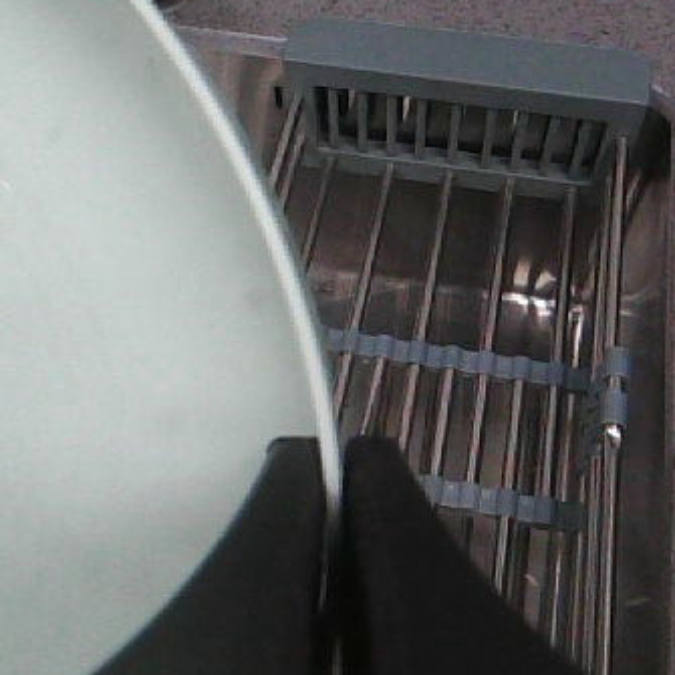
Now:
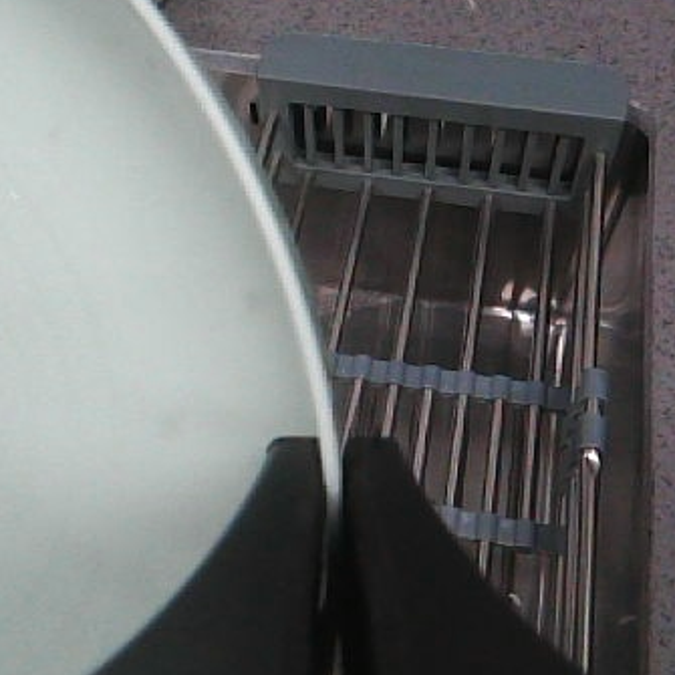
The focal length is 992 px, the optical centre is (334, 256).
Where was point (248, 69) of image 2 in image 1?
[274, 52]
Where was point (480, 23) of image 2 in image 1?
[504, 8]
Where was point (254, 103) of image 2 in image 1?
[279, 87]
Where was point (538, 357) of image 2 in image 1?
[558, 339]
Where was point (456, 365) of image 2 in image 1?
[476, 346]
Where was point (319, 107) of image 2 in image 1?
[342, 91]
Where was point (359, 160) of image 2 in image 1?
[382, 144]
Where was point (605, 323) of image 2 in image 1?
[625, 309]
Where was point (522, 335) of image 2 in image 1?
[540, 320]
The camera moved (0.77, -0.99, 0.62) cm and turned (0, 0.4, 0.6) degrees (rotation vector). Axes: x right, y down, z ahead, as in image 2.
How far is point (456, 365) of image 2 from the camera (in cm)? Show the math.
Match in image 1: (476, 346)
Lens distortion: small
Without the rotation = (476, 346) rotated by (0, -0.4, -0.6) degrees = (470, 344)
Shift in y = 344 − 365 = -21 px
Pixels from centre = 344 − 256 = 88 px
Depth = (focal length × move down − pixels from centre × move ahead) ÷ shift = (992 × (-0.99) − 88 × 0.62) ÷ (-21) = (-982.08 − 54.56) ÷ (-21) = -1036.64 ÷ (-21) = 49.4 cm
